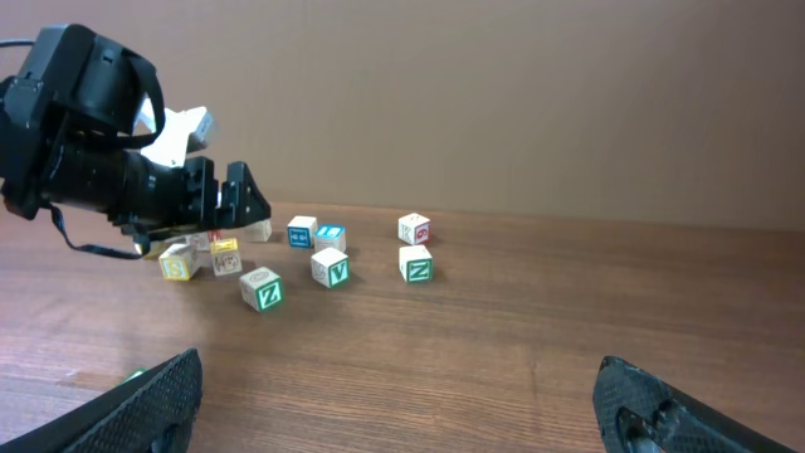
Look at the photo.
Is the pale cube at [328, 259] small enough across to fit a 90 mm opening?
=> Yes.
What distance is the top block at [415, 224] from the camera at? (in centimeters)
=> 52.6
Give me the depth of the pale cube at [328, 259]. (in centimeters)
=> 44.4
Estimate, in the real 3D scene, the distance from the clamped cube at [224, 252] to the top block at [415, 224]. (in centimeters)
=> 23.1
